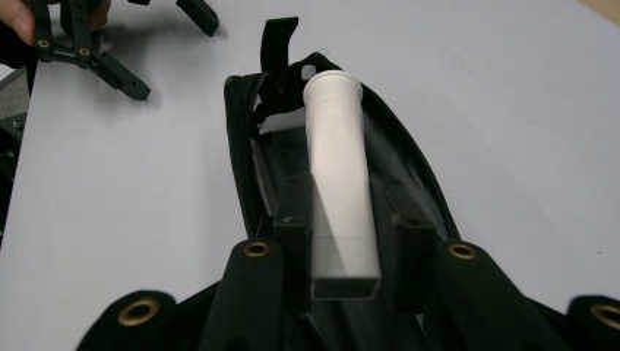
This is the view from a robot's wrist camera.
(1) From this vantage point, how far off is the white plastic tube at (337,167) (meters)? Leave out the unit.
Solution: 0.100
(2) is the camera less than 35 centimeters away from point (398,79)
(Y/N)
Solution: Y
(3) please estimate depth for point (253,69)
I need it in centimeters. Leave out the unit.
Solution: 28.0
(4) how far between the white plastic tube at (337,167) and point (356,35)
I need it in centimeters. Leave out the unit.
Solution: 24.0
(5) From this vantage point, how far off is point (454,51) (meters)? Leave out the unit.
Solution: 0.279
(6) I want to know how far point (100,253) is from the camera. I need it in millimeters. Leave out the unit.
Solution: 193
